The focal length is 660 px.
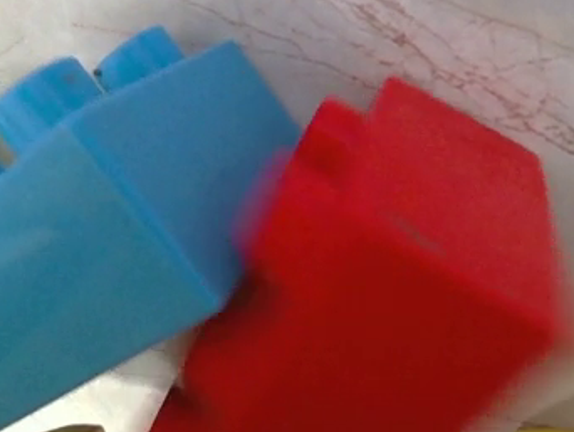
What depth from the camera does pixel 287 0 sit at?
72 millimetres

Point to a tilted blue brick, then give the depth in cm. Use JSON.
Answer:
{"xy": [27, 289], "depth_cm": 5.9}

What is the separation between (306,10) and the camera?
2.83 inches

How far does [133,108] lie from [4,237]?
0.016 metres

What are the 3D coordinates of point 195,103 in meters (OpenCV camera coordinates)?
(-0.009, -0.011, 0.063)

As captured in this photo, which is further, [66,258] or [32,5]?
[32,5]

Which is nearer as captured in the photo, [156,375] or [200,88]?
[200,88]

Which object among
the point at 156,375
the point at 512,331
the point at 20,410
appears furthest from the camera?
the point at 156,375

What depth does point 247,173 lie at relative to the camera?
0.207 feet

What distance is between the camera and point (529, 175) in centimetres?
6.4

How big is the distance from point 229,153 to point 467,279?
0.026m

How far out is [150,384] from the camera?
10.6cm

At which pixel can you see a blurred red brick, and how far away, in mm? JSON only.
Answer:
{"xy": [380, 306], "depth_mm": 49}

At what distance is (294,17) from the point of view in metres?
0.072

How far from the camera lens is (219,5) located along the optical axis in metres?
0.075

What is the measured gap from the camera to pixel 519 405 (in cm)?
8.6

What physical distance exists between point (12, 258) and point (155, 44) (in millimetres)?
27

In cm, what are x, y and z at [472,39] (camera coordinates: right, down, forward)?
(1.9, -1.8, 6.8)
